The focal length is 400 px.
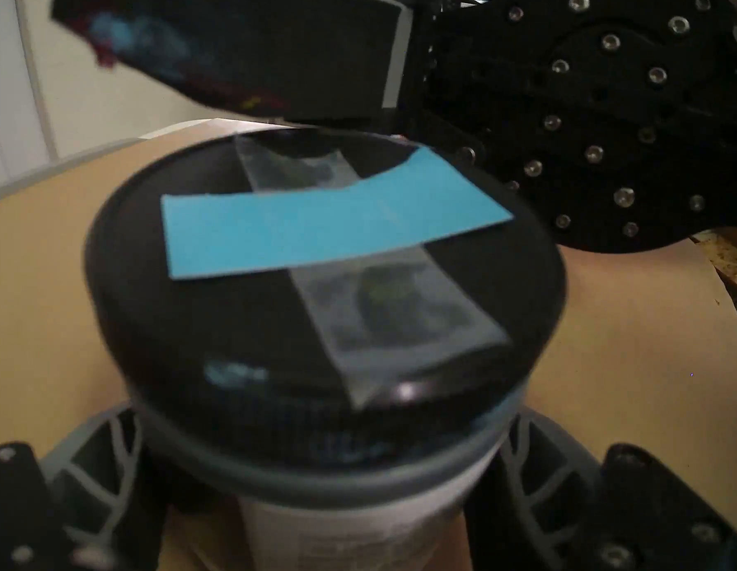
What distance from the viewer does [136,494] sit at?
6.8 centimetres

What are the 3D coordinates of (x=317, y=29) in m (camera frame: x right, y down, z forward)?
(-0.009, -0.048, 0.071)

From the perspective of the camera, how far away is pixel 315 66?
2.97 inches

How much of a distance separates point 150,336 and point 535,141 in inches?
4.16

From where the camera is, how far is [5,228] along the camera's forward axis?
0.639 ft

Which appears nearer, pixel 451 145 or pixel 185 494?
pixel 185 494

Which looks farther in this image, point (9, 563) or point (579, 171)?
point (579, 171)

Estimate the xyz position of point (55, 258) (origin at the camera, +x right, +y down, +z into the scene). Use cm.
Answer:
(-15.9, -1.4, 17.9)

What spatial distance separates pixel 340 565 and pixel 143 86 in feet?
3.53

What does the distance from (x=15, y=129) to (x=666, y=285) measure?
1199 millimetres

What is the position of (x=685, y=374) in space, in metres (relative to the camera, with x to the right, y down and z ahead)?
(0.137, 0.038, 0.163)

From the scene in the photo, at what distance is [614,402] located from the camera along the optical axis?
0.15m

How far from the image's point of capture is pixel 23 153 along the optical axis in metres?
0.81

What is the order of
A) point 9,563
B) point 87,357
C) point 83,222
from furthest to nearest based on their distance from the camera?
point 83,222 → point 87,357 → point 9,563

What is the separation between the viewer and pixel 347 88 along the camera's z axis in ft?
0.29

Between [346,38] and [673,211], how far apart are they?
0.09 metres

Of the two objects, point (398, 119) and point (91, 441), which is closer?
point (91, 441)

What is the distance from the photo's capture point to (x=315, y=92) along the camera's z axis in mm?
79

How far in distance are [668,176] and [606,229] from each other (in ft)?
0.07

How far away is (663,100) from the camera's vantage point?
0.09 m

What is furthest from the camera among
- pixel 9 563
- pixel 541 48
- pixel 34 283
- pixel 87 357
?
pixel 34 283

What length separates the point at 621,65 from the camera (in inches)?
3.64

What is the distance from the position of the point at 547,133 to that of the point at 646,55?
0.03 meters
